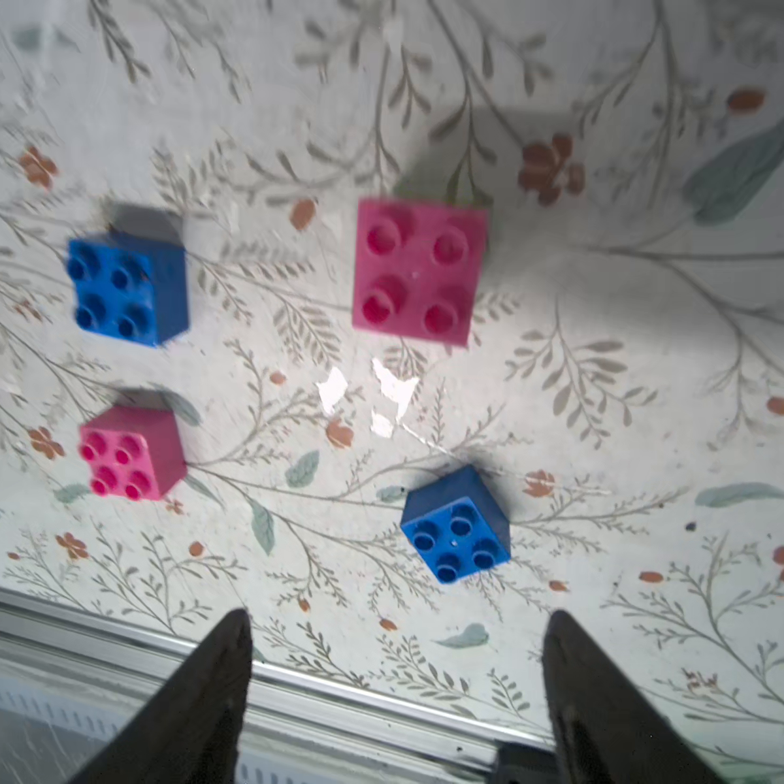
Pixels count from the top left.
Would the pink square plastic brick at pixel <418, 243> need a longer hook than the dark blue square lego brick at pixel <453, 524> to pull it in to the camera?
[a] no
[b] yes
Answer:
[a] no
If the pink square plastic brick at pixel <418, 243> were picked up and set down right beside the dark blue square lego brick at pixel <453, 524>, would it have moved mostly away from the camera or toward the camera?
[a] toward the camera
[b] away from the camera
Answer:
[b] away from the camera
